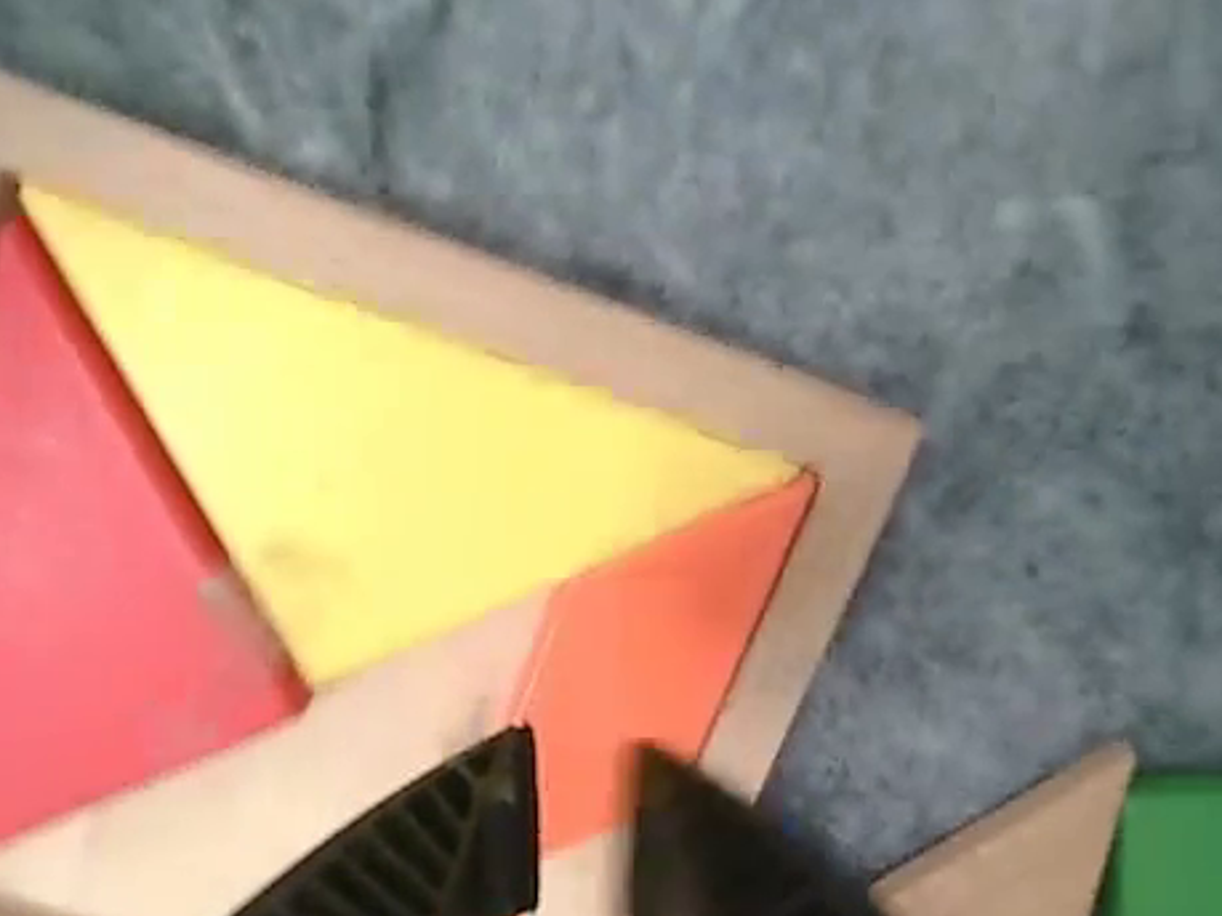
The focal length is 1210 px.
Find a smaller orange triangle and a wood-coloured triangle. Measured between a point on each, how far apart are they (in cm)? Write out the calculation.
Smaller orange triangle: pixel (650, 645), depth ≈ 15.8 cm
Wood-coloured triangle: pixel (1028, 869), depth ≈ 17.0 cm
Gap in the image plane ≈ 6.2 cm
Depth gap = 17.0 - 15.8 = 1.2 cm
Straight-line distance = √(gap in the image plane² + depth gap²) = √(6.2² + 1.2²) = 6.3 cm
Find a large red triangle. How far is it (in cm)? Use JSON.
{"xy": [27, 579], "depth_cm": 15.4}
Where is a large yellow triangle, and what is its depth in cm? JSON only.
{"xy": [376, 488], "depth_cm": 15.1}
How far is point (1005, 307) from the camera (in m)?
0.152
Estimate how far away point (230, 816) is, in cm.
17.1
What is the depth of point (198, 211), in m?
0.141
